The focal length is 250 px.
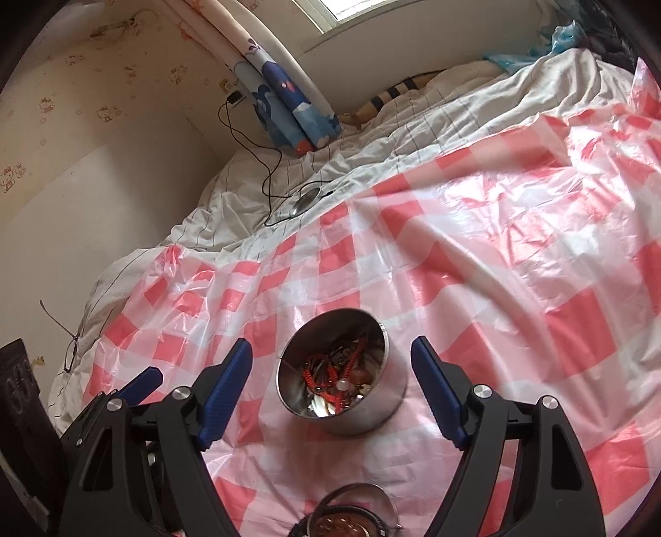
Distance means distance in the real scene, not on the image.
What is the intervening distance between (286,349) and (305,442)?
0.087 meters

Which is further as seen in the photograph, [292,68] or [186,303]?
[292,68]

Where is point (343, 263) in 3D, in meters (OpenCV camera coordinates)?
(0.015, -0.018, 0.342)

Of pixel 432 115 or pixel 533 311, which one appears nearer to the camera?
pixel 533 311

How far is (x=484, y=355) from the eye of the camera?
0.453 feet

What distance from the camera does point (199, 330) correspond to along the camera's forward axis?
16.16 inches

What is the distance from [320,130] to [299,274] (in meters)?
0.637

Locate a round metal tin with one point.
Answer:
[351, 405]

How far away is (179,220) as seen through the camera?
846 millimetres

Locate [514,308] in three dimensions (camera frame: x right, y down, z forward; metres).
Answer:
(0.132, 0.023, 0.149)

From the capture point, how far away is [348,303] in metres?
0.286

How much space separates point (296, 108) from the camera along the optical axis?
70.7 cm

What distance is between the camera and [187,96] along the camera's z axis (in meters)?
0.863

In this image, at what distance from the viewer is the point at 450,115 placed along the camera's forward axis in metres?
0.470

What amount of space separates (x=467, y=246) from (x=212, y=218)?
2.209 ft

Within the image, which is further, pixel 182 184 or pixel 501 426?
pixel 182 184

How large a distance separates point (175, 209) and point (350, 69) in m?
0.875

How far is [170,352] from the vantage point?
350 mm
